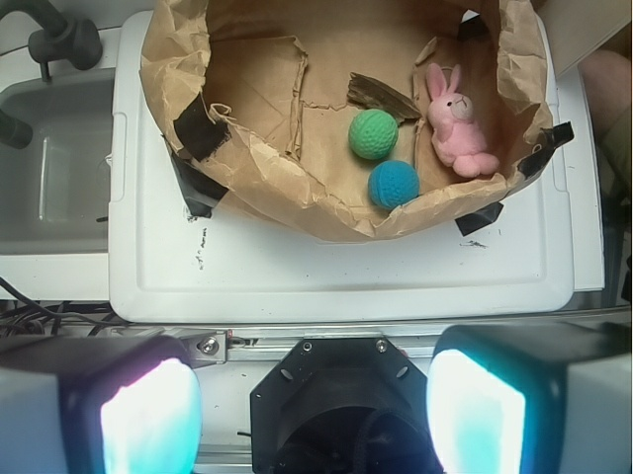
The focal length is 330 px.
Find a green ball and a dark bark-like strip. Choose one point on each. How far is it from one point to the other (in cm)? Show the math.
Green ball: at (374, 133), depth: about 25.3 cm
Dark bark-like strip: at (383, 96), depth: about 27.4 cm
Offset in the image plane: about 4.2 cm
Depth offset = 27.4 - 25.3 = 2.1 cm
Total distance = sqrt(offset in the image plane^2 + depth offset^2) = sqrt(4.2^2 + 2.1^2) = 4.7 cm
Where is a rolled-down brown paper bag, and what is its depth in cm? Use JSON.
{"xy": [287, 193], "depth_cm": 16.8}
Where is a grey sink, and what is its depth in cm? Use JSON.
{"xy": [49, 189], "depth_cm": 33.5}
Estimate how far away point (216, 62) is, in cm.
29.3
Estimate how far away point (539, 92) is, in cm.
18.5
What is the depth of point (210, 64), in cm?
29.4
